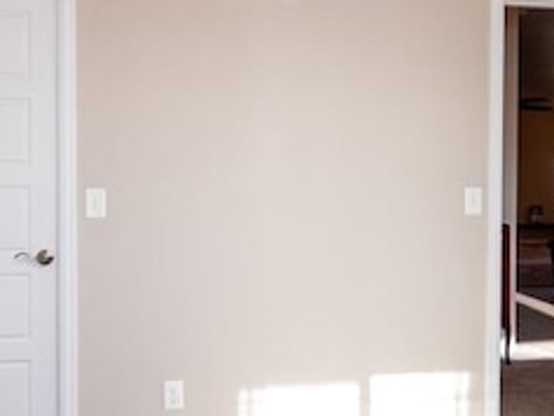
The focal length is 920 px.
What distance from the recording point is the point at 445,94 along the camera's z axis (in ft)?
12.7

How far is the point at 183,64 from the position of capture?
12.3 ft

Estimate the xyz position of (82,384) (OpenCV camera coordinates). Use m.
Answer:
(-0.76, 0.70, 3.67)

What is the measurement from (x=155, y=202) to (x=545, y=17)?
4.89 meters

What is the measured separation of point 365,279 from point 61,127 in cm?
135

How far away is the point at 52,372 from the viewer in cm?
375

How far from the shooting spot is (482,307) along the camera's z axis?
12.8 ft

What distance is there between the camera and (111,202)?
3688 mm

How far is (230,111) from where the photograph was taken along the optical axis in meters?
3.77

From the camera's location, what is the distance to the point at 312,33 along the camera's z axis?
150 inches

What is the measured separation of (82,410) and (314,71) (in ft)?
5.41

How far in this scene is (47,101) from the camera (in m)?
3.75

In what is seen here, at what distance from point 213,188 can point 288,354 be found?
75 cm

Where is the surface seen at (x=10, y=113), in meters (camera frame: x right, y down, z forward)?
(-1.04, -0.36, 3.74)

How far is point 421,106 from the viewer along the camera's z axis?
12.7 ft

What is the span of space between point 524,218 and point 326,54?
1274cm

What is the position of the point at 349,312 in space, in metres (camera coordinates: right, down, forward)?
(0.31, 0.44, 3.82)

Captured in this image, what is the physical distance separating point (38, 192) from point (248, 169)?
83cm
